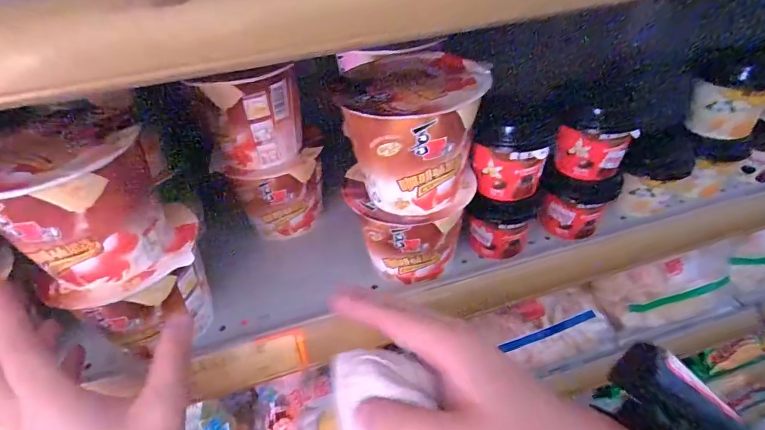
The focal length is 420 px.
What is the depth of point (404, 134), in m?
0.264
